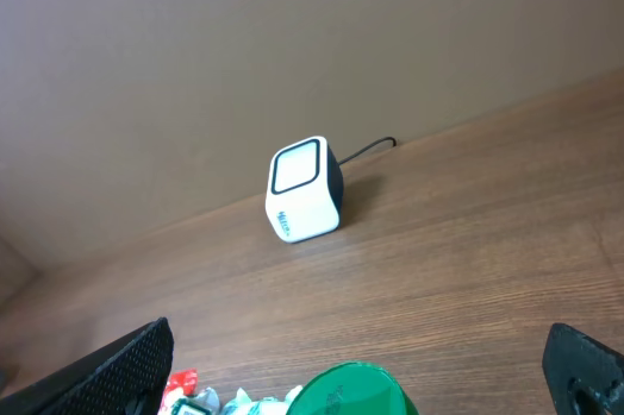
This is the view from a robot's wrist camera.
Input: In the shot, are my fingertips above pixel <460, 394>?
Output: yes
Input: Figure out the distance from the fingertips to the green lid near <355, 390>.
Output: 10.9 cm
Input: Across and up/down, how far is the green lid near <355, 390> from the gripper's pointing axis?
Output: 0.2 cm to the left, then 9.1 cm down
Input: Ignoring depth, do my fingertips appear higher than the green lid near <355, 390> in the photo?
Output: yes
